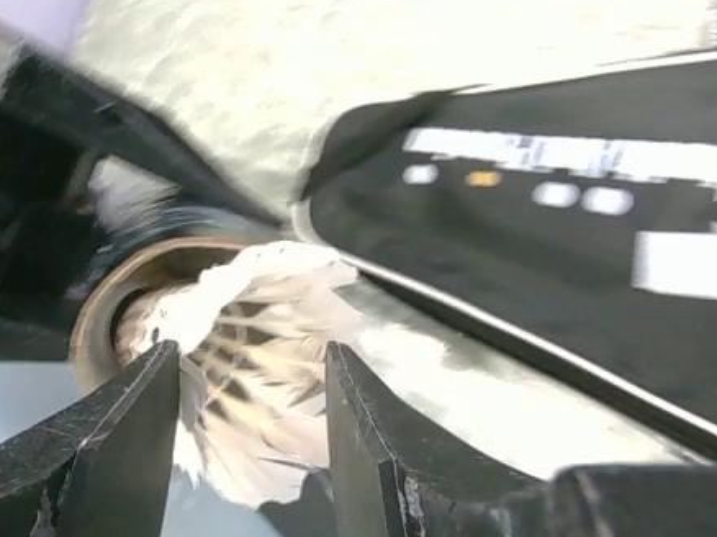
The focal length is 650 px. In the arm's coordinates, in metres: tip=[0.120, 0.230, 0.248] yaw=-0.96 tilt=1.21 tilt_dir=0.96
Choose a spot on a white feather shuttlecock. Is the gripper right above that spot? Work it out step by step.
White feather shuttlecock: pixel (257, 320)
Spot straight below the gripper: (566, 383)
Gap right in the picture: about -0.014 m
Gap up in the picture: about 0.011 m
Picture right, in the arm's axes = (cos(yaw), sin(yaw)) = (cos(-0.96), sin(-0.96)) = (0.574, -0.819)
Picture up, in the arm's axes = (-sin(yaw), cos(yaw)) = (0.819, 0.574)
Move = gap right * picture right + gap up * picture up = -0.014 * (0.574, -0.819) + 0.011 * (0.819, 0.574) = (0.001, 0.018) m
Target = tip + move = (0.120, 0.230) + (0.001, 0.018) = (0.121, 0.248) m
Length of the move = sqrt(0.001^2 + 0.018^2) = 0.018 m
Lined up (within 0.02 m)? 0.018 < 0.02, so yes
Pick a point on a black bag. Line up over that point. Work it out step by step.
Black bag: pixel (590, 223)
Spot straight below the gripper: (566, 383)
Gap right in the picture: about 0.017 m
Gap up in the picture: about 0.073 m
Picture right, in the arm's axes = (cos(yaw), sin(yaw)) = (cos(-0.96), sin(-0.96)) = (0.574, -0.819)
Picture up, in the arm's axes = (-sin(yaw), cos(yaw)) = (0.819, 0.574)
Move = gap right * picture right + gap up * picture up = 0.017 * (0.574, -0.819) + 0.073 * (0.819, 0.574) = (0.070, 0.028) m
Target = tip + move = (0.120, 0.230) + (0.070, 0.028) = (0.190, 0.258) m
Length of the move = sqrt(0.070^2 + 0.028^2) = 0.075 m
Already lined up (within 0.02 m)? 0.075 >= 0.02, so no
